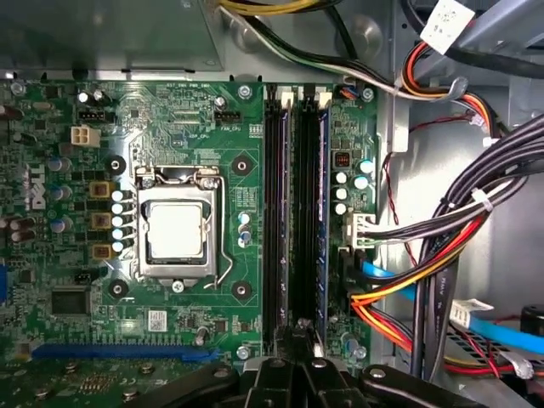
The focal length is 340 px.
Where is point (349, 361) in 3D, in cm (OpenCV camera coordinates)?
(4.9, 9.5, 20.7)

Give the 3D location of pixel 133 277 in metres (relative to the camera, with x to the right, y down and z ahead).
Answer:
(-0.084, 0.042, 0.203)

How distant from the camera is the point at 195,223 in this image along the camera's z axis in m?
0.196

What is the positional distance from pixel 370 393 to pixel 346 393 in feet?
0.041

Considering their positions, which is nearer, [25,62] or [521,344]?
[521,344]

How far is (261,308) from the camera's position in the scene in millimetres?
205

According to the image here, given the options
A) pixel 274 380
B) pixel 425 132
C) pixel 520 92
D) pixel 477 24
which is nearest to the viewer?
pixel 274 380

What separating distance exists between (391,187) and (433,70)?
7.5 cm

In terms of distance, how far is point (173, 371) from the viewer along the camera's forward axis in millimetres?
182

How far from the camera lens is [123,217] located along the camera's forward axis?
0.647 feet

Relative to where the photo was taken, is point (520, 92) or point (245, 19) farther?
point (245, 19)

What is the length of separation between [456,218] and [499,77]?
10.8 cm

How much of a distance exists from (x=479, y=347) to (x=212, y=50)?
0.688 ft

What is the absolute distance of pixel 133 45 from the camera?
16.9 centimetres

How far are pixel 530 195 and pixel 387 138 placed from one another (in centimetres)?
10.8

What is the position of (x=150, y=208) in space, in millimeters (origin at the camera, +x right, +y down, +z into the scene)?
(-71, 0, 196)

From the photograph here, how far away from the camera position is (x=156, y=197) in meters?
0.196

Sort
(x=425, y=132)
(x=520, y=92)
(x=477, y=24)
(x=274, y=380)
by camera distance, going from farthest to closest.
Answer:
(x=425, y=132)
(x=520, y=92)
(x=477, y=24)
(x=274, y=380)

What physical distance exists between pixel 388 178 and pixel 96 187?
6.82 inches

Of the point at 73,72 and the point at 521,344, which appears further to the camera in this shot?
the point at 73,72

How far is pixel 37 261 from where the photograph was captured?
202 mm

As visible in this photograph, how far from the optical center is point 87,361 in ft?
0.618

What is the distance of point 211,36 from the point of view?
0.522ft
